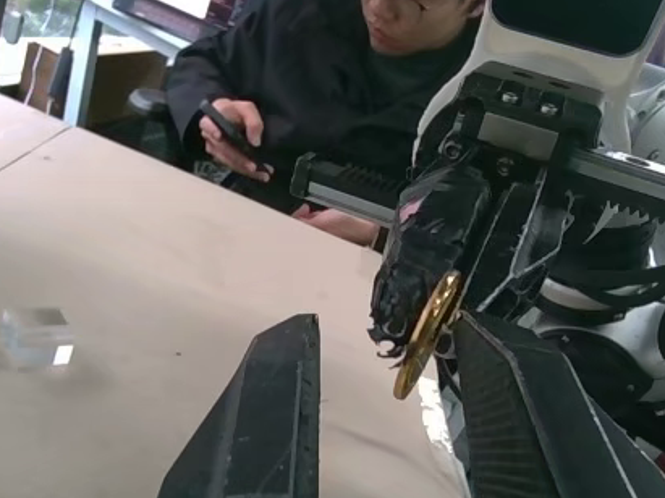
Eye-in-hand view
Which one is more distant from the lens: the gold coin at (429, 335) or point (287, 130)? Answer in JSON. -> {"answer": "point (287, 130)"}
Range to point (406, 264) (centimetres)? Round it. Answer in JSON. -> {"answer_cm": 12}
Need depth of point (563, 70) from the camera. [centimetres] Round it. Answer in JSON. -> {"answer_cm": 17}
